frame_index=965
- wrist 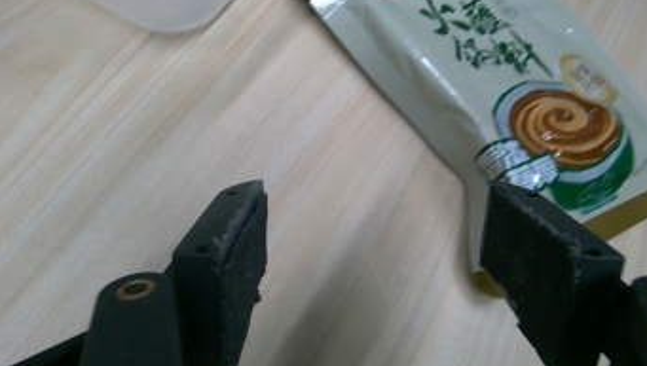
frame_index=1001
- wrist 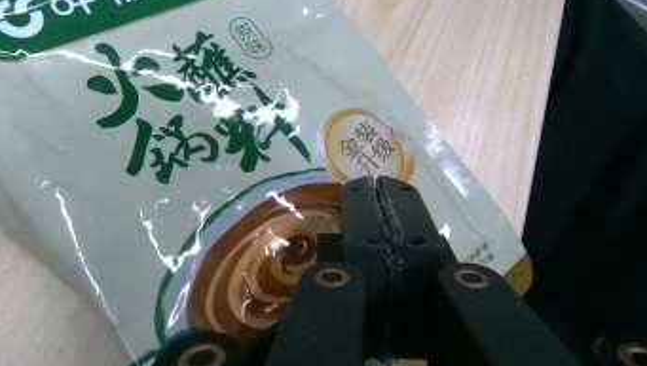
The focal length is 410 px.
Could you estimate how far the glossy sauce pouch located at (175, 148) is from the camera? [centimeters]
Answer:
approx. 11.0 cm
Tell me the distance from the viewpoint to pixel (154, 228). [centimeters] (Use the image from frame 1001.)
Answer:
approx. 9.7 cm
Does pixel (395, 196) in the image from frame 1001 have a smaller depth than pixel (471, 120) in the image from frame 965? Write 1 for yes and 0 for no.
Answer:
1
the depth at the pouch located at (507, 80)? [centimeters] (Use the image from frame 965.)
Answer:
approx. 16.1 cm
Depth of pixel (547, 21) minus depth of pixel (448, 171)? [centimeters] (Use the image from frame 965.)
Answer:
approx. 3.6 cm
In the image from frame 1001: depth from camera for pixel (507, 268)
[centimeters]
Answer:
approx. 12.3 cm
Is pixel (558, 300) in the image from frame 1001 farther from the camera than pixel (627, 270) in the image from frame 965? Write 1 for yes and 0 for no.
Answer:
1
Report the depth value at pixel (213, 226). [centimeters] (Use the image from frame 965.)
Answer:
approx. 7.5 cm
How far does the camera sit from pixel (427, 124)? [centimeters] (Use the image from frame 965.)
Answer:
approx. 15.6 cm
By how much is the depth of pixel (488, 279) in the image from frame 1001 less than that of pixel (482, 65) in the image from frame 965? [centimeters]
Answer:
9.5 cm
